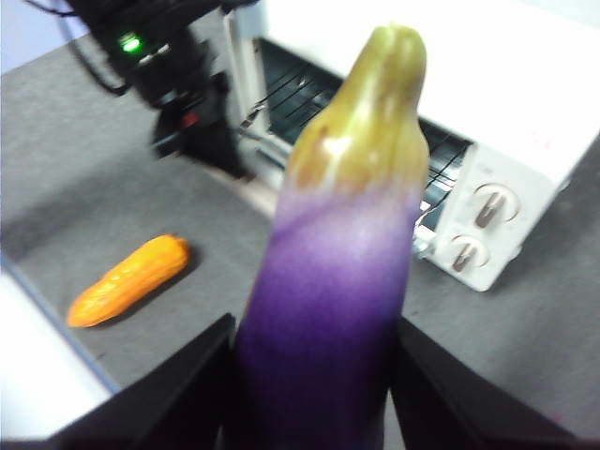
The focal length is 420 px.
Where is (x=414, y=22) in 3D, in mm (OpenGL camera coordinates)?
(106, 200, -421)

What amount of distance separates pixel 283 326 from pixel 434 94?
0.316m

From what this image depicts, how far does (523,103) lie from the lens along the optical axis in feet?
1.140

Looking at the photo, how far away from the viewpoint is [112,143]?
2.022 feet

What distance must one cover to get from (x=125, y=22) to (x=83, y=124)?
372 millimetres

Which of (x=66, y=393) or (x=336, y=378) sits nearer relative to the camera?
(x=336, y=378)

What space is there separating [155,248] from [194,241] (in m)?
0.056

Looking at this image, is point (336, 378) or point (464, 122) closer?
point (336, 378)

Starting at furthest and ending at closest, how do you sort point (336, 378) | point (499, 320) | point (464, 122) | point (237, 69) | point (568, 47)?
1. point (237, 69)
2. point (499, 320)
3. point (568, 47)
4. point (464, 122)
5. point (336, 378)

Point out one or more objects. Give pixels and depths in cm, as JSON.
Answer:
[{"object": "glossy dark purple eggplant", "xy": [342, 271], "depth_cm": 8.9}]

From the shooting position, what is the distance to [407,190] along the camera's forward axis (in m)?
0.096

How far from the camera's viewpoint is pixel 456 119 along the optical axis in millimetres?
338

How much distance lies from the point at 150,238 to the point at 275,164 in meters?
0.190

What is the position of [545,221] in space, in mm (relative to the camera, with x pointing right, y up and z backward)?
(294, 2, -525)

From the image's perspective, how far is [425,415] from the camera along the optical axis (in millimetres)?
84

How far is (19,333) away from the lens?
1.484ft

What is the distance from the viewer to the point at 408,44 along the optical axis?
9.7cm

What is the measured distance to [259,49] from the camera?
47.3 cm
